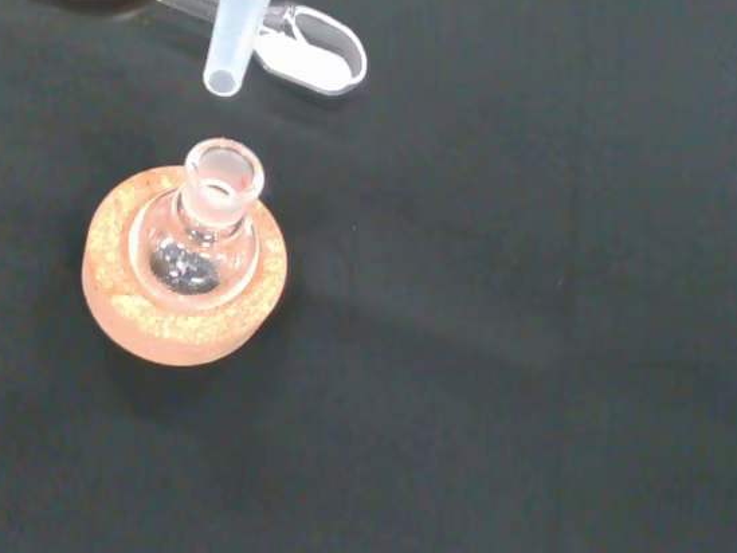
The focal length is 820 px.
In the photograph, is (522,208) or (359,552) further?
(522,208)

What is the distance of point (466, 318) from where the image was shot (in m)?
0.403

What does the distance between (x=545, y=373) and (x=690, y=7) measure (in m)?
0.310

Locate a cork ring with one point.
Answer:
(183,287)

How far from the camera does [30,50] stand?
365 millimetres

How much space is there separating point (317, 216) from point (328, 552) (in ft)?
0.498

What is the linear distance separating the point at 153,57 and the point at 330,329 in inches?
6.03

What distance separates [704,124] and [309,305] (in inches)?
12.06

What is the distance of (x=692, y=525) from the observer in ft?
1.346

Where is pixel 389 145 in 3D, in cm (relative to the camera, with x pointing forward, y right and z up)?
(42.3, 1.1, 6.8)

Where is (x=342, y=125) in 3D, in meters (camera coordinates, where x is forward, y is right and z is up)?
(0.416, -0.013, 0.077)

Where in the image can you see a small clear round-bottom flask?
(206,224)

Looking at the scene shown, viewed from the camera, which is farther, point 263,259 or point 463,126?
point 463,126

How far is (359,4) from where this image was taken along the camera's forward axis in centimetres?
45.0

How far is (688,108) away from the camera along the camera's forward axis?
526 mm

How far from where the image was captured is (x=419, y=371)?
1.253ft

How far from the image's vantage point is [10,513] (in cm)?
29.7

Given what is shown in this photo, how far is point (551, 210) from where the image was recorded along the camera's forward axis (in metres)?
0.450

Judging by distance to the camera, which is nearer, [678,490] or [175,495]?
[175,495]
